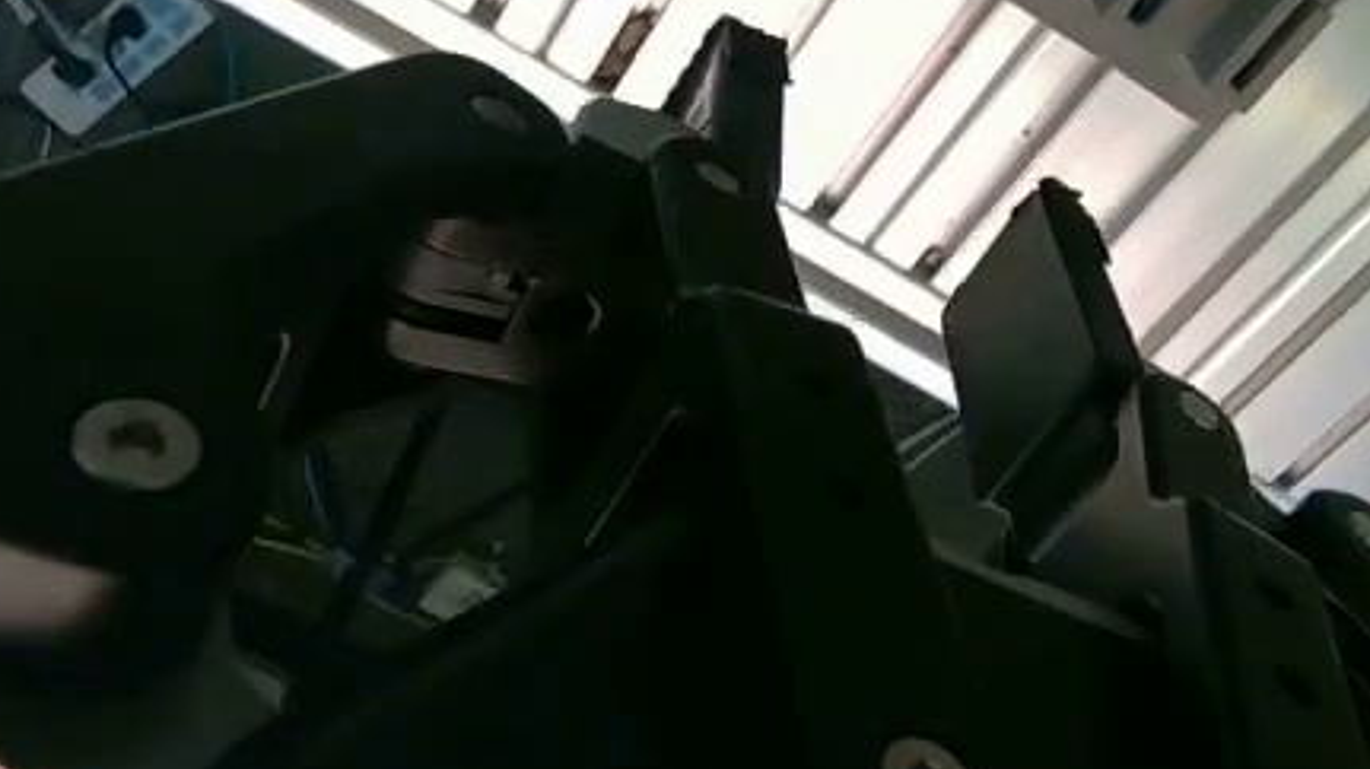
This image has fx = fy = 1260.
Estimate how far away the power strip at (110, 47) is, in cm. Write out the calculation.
Physical span ≈ 7.3 cm
Endpoints: (90, 24), (141, 80)
Span in pixels = √((141 − 90)² + (80 − 24)²) = 76 px
Distance from the camera = focal length × physical span / span in pixels = 1260 × 7.3 / 76 = 121.0 cm
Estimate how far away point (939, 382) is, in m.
0.439
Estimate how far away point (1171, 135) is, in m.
0.387
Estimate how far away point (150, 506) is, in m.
0.066
